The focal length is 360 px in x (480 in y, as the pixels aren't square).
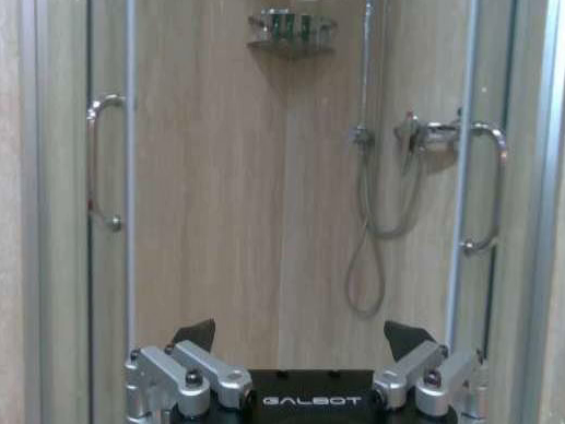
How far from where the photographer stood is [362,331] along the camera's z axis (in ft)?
3.681

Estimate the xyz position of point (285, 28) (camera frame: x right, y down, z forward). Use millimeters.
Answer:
(11, -475, 1223)

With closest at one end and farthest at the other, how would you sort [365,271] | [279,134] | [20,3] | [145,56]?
[20,3], [145,56], [365,271], [279,134]

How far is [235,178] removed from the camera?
1215mm

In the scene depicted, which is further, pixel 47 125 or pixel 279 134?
pixel 279 134

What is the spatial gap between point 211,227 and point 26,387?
570mm

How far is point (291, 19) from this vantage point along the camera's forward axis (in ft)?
3.993

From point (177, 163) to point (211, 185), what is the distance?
0.130m

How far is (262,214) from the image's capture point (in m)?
1.320

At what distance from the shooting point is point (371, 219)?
1096mm

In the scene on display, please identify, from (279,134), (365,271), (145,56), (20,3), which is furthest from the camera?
(279,134)

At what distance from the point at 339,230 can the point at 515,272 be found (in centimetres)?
51.3

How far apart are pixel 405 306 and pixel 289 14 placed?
32.11 inches

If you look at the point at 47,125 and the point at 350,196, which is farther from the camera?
the point at 350,196

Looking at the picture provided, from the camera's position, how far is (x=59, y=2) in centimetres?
79.5

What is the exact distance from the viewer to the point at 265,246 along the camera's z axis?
4.399 ft

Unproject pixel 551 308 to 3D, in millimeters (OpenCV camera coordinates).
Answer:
(591, 160, 769)

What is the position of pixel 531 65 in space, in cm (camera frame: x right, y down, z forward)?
(55.3, -24.5, 77.9)

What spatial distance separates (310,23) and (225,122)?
38.8 cm

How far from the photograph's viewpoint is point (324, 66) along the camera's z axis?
4.027 feet

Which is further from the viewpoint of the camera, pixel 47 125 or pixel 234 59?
pixel 234 59

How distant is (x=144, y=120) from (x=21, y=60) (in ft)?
0.934

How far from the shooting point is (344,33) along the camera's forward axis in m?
1.164
